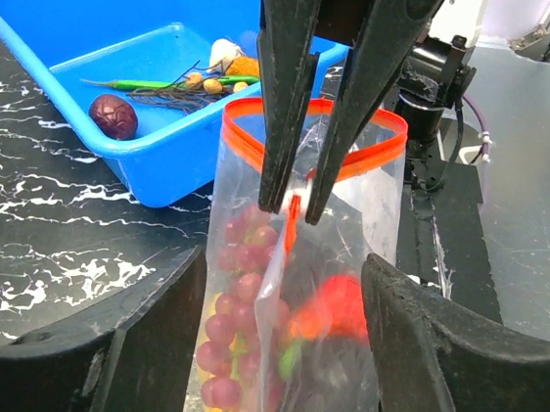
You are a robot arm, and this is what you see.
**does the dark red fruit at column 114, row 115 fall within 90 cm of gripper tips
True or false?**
true

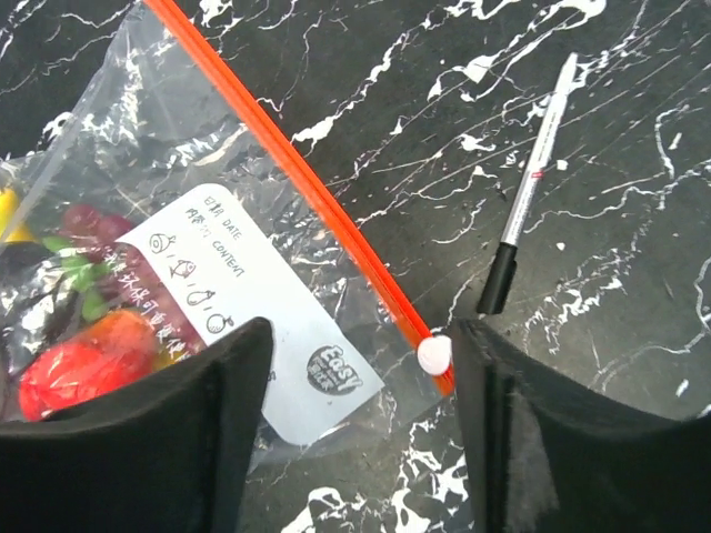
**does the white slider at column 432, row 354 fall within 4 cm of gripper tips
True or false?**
false

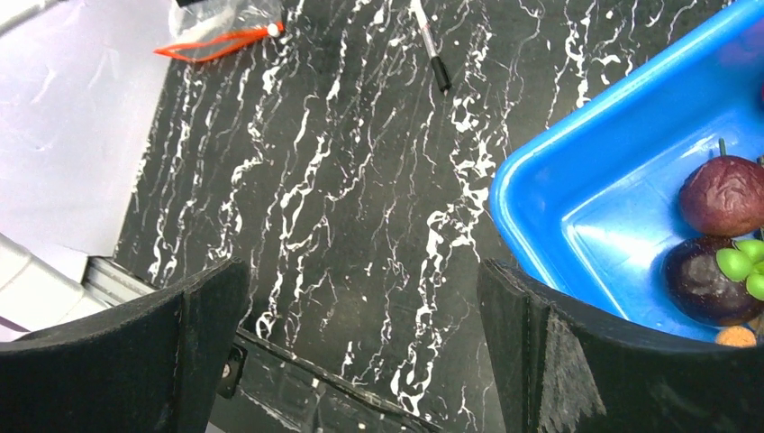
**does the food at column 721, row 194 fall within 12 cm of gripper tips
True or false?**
false

